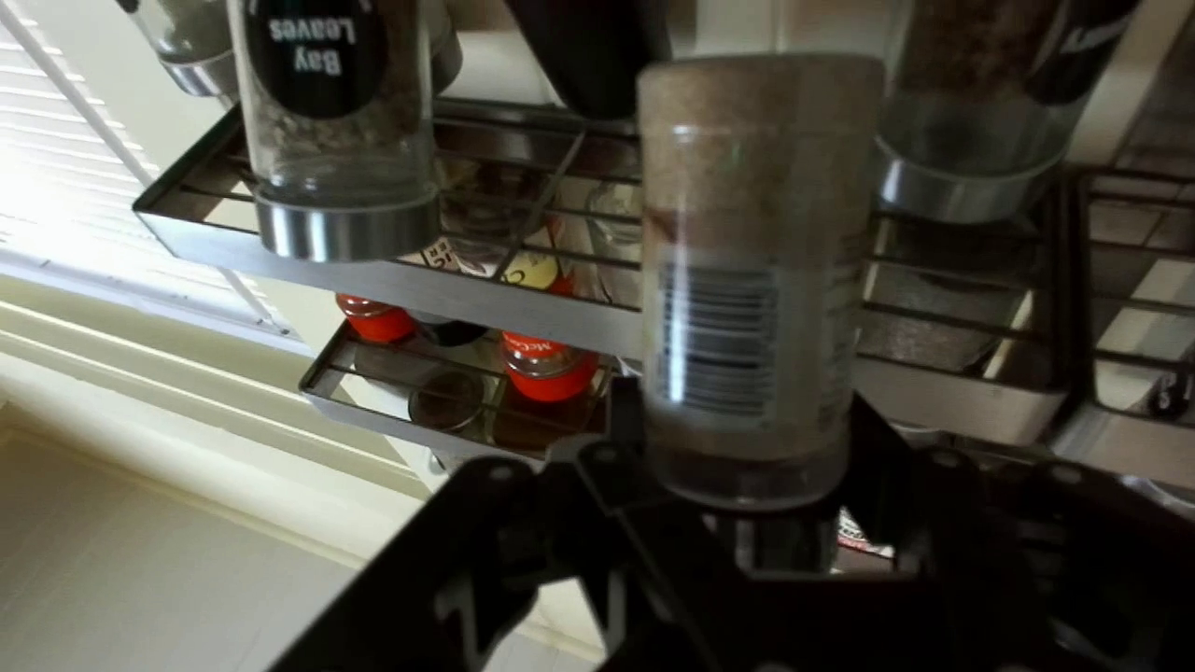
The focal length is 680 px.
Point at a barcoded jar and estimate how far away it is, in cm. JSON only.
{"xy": [757, 122], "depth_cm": 10.5}
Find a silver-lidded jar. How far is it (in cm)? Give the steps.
Pixel: (333, 68)
Edge pixels: (246, 130), (431, 130)
Span in pixels = 431 - 246 = 185 px
Physical span ≈ 4.2 cm
Distance = focal length × physical span / span in pixels = 680 × 4.2 / 185 = 15.4 cm
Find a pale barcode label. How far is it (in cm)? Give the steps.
Pixel: (715, 353)
Edge pixels: (713, 423), (720, 268)
Span in pixels = √((720 - 713)² + (423 - 268)²) = 155 px
Physical span ≈ 2.9 cm
Distance = focal length × physical span / span in pixels = 680 × 2.9 / 155 = 12.7 cm
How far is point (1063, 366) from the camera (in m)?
0.165
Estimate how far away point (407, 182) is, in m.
0.168
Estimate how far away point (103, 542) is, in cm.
152.4
